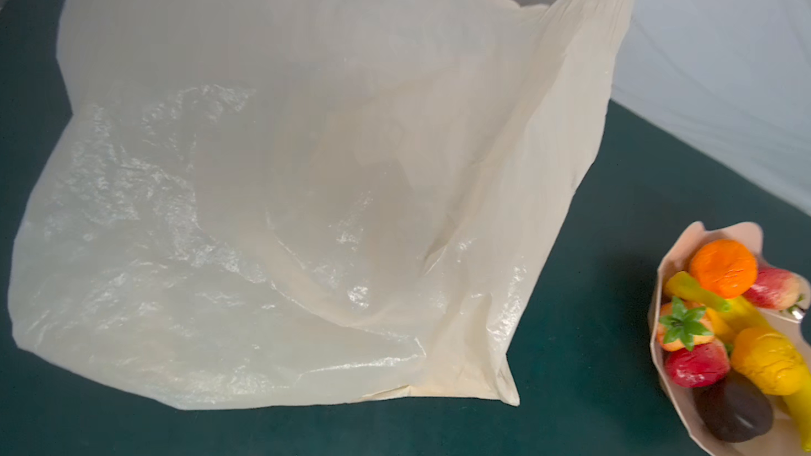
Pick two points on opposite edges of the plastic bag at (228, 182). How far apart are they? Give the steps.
Real size ≈ 30.4 cm
Edges: (38, 182), (579, 182)
Size in pixels = 579 − 38 = 541 px
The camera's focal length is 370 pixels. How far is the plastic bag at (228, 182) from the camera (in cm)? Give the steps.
Depth = focal length × real size / size in pixels = 370 × 30.4 / 541 = 20.8 cm
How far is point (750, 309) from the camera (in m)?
0.407
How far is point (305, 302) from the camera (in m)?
0.223
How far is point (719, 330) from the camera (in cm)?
40.4
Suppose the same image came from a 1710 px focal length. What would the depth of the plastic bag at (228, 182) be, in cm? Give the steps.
Depth = focal length × real size / size in pixels = 1710 × 30.4 / 541 = 96.1 cm
